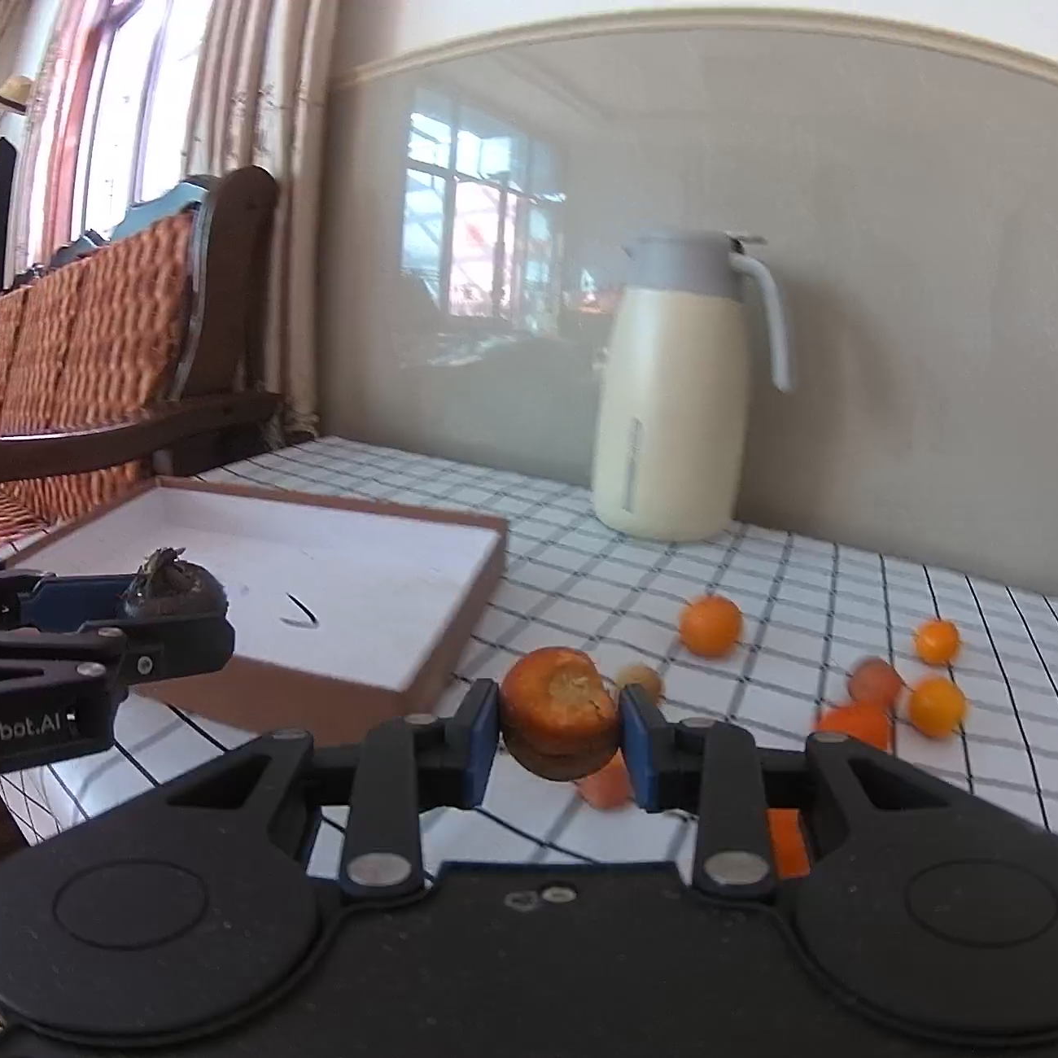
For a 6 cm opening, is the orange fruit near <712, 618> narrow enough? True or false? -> True.
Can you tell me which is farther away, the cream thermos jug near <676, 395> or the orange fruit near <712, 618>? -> The cream thermos jug.
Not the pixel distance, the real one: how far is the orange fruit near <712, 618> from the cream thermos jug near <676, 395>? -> 8.3 in.
